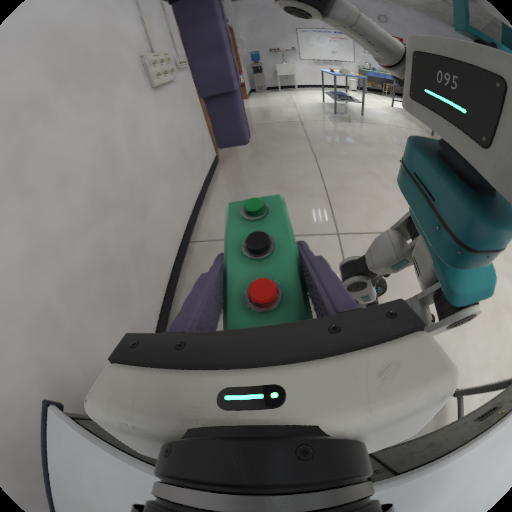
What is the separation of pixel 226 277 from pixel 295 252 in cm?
6.1

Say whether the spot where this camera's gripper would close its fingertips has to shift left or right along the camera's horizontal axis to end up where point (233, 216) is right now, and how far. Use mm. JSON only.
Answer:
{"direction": "left", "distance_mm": 29}

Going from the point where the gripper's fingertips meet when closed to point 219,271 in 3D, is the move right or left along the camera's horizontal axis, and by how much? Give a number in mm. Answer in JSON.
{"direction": "left", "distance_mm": 36}

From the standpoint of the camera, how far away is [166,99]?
43.97 inches

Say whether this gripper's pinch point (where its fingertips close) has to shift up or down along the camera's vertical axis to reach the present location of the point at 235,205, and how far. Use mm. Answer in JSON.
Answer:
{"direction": "up", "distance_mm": 56}

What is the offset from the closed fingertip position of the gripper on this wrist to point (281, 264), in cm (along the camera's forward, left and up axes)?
(-4.3, -1.4, -0.5)

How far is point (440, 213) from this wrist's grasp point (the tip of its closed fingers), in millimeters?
296

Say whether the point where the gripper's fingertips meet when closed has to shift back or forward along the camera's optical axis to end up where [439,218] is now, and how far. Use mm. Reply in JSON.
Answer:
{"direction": "forward", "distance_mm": 29}

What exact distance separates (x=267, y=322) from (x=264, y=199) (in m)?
0.13

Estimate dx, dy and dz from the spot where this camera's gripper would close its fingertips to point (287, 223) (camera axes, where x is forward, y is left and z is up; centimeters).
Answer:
(-1.7, -2.3, 3.2)

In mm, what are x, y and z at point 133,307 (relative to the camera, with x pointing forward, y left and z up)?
(915, 627, -264)

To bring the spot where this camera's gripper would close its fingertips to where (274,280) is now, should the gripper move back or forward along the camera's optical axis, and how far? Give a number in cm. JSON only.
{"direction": "back", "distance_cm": 5.6}

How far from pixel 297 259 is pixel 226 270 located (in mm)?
59

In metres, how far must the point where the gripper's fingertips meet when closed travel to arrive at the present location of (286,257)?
0.04

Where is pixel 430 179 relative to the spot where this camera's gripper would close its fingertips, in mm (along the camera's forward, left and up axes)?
(36, -285, 130)

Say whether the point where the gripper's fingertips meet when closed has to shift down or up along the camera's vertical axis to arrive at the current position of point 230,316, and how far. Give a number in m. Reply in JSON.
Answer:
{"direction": "down", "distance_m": 0.042}

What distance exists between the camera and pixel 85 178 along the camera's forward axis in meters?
0.61

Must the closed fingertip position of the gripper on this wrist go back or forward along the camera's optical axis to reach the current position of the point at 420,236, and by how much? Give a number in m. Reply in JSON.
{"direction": "forward", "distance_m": 0.218}

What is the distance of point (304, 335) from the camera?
0.224ft

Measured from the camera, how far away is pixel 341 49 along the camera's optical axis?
3.53 metres
